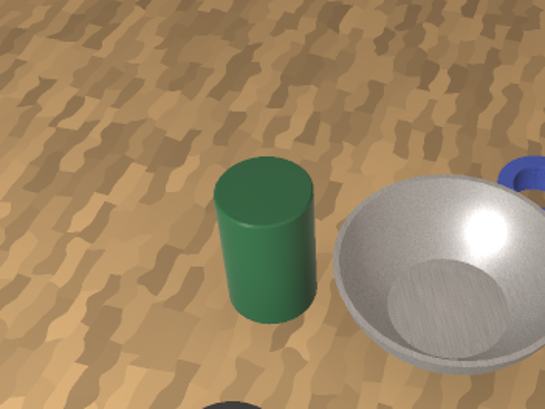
From the surface at (185,340), how far is the cylinder at (268,237) (cm)? Leave out the unit.
Answer: 8.1
From the surface at (135,147), how far is the surface at (437,329) (cm)? Leave out the unit.
Answer: 22.0
From the surface at (109,199), how far is the surface at (398,239) (cm)? Leave out the unit.
Answer: 17.0
From the surface at (516,250), how far is the surface at (502,85) (cm)? Leave out the unit.
Answer: 15.8
What's nearer the camera in this picture, the surface at (437,329) or the surface at (502,85)?
Answer: surface at (437,329)
